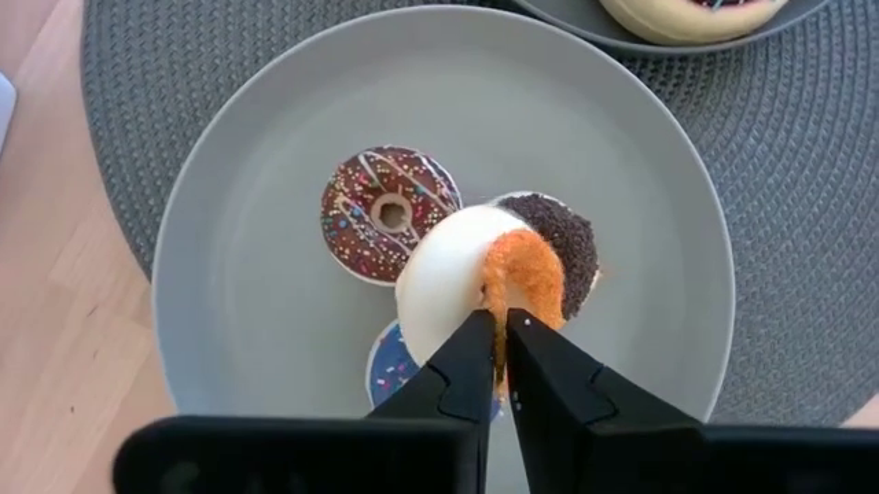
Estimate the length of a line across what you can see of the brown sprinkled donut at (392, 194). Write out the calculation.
Physical span ≈ 4.7 cm
Edges: (336, 259), (427, 155)
Span in pixels = √((427 − 336)² + (259 − 155)²) = 138 px
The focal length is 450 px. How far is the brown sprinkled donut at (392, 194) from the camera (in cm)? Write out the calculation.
Distance from the camera = focal length × physical span ÷ span in pixels = 450 × 4.7 ÷ 138 = 15.3 cm
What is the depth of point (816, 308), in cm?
17.8
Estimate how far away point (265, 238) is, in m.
0.157
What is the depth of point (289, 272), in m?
0.157
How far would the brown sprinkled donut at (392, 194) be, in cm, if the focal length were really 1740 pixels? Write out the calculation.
Distance from the camera = focal length × physical span ÷ span in pixels = 1740 × 4.7 ÷ 138 = 59.3 cm
